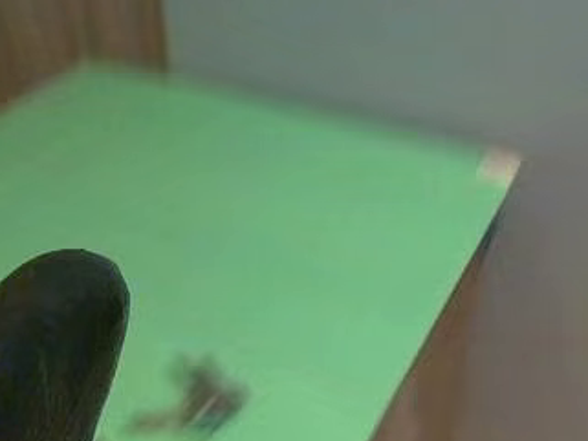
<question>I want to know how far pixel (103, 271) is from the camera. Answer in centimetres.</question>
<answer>9 cm</answer>
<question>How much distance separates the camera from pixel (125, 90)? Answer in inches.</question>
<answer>28 in</answer>
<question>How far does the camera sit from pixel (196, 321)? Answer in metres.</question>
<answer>0.42 m</answer>
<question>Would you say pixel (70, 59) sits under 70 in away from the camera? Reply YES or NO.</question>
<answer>YES</answer>
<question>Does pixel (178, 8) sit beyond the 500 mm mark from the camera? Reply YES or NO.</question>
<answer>YES</answer>
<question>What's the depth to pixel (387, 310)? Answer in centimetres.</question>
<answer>43 cm</answer>
